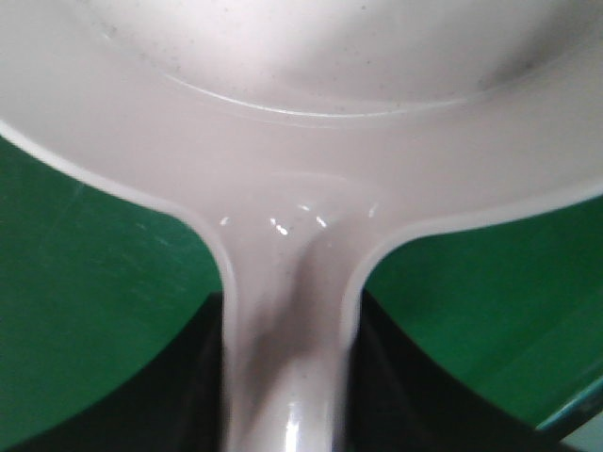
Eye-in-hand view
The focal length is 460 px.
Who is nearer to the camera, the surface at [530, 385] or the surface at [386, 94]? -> The surface at [386, 94], it seems.
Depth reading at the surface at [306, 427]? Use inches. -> Looks like 3.6 in.
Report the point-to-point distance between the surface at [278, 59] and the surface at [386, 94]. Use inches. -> The distance is about 1.4 in.
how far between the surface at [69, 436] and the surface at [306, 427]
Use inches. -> I get 1.9 in.
